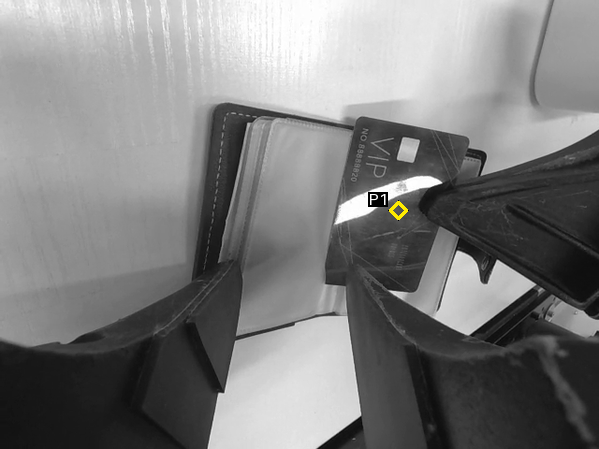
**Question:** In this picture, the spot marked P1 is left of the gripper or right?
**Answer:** Right, no doubt.

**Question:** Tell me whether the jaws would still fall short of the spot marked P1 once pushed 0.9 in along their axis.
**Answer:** Yes

